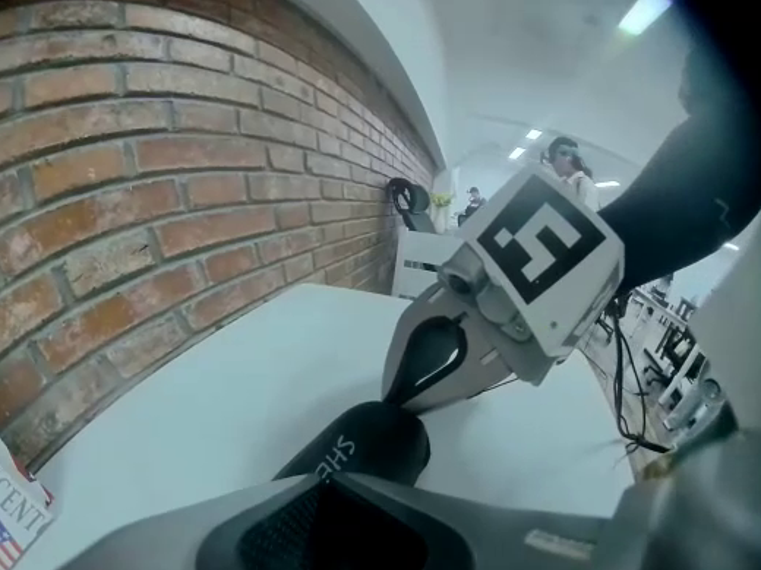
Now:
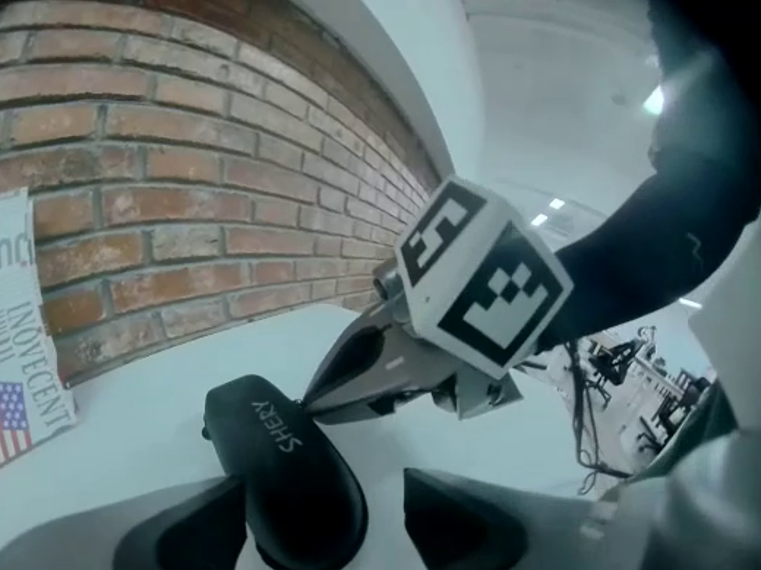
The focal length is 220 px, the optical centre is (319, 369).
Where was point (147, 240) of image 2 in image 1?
[61, 277]
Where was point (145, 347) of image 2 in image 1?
[103, 397]
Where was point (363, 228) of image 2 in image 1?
[332, 186]
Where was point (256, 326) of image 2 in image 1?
[228, 332]
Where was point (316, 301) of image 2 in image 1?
[294, 283]
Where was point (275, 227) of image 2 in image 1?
[221, 208]
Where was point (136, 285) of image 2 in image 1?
[67, 334]
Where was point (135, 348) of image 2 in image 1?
[92, 403]
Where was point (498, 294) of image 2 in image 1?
moved
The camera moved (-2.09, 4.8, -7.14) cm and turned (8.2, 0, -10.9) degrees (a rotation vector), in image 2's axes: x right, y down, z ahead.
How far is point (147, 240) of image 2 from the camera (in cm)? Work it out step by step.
Same point in image 1: (61, 277)
Lens distortion: too large to triangulate
Depth by eye ≈ 23.0 cm
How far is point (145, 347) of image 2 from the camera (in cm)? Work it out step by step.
Same point in image 1: (103, 397)
Lens distortion: too large to triangulate
Depth by eye ≈ 28.6 cm
